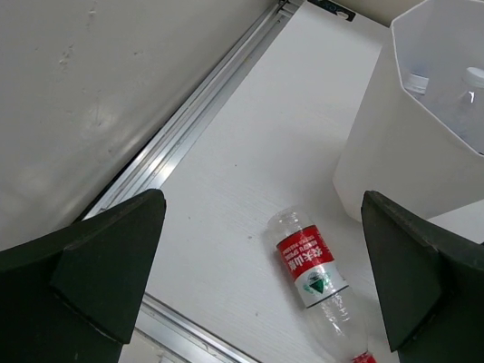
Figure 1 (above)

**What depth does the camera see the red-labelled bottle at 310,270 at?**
The depth is 0.458 meters.

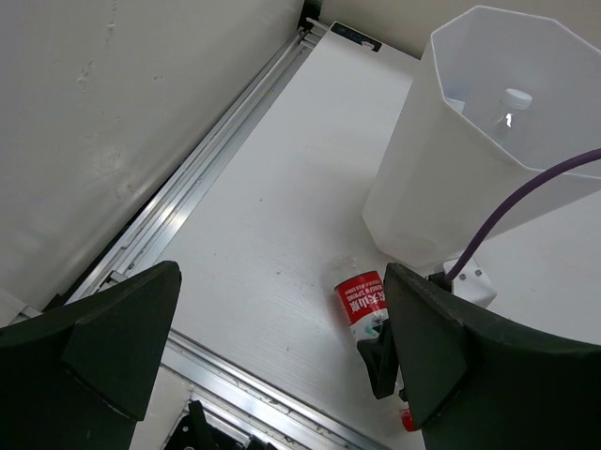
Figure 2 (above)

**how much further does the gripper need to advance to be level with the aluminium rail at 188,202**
About 0.304 meters.

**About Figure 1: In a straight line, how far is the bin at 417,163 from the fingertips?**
That's about 0.254 meters.

